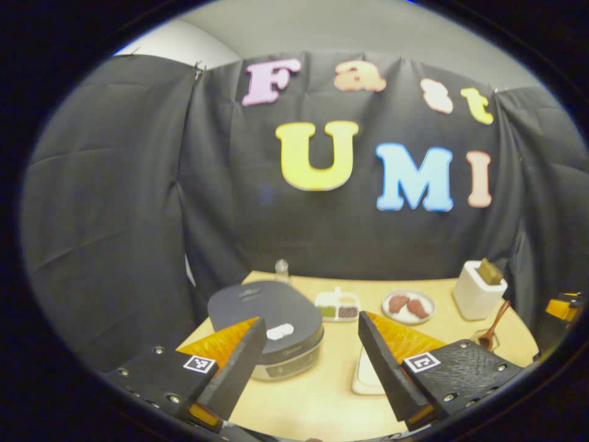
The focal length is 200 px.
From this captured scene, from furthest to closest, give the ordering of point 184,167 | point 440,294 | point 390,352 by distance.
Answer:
point 184,167, point 440,294, point 390,352

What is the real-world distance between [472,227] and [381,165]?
50.8 centimetres

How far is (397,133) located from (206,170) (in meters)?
0.868

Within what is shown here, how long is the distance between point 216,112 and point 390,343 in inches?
46.08

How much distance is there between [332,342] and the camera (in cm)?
44.4

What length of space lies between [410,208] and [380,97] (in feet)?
1.817

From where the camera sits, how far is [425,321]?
0.454 m

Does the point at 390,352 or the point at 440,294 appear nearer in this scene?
the point at 390,352

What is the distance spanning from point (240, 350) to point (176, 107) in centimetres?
112.0

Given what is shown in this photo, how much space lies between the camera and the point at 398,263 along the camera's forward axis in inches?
28.55

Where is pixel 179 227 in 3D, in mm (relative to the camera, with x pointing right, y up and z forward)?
(-540, -30, 807)

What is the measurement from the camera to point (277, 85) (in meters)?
0.750

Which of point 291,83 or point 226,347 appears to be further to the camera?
point 291,83

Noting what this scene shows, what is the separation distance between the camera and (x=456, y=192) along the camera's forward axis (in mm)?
581

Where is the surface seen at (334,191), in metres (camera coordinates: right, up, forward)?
(0.155, 0.135, 0.757)

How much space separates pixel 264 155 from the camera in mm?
818

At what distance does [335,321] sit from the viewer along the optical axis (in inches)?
21.24

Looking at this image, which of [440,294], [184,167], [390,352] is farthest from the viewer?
[184,167]

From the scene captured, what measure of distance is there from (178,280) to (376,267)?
89.0 centimetres

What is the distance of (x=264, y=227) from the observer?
87.3cm

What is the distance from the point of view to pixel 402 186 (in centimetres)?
66.1

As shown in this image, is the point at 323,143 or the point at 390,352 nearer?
the point at 390,352

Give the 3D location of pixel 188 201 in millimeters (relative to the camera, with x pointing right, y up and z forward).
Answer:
(-533, 112, 876)
